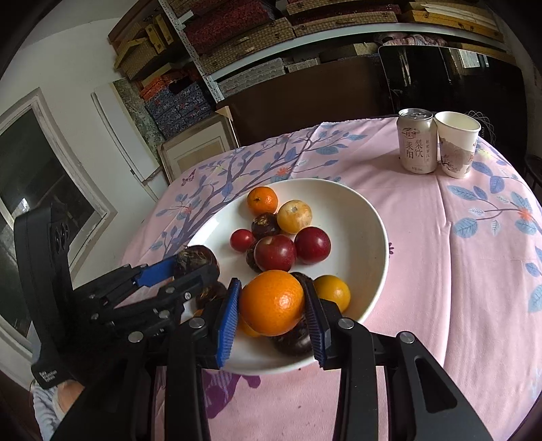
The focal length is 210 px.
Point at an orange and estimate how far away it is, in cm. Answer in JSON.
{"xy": [271, 302], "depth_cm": 9.8}
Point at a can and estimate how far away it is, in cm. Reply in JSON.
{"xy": [416, 127], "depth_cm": 20.5}
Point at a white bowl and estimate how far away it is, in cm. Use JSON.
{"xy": [352, 224], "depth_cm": 22.5}
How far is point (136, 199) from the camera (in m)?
1.212
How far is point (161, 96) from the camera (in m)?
1.100
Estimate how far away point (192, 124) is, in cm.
117.9
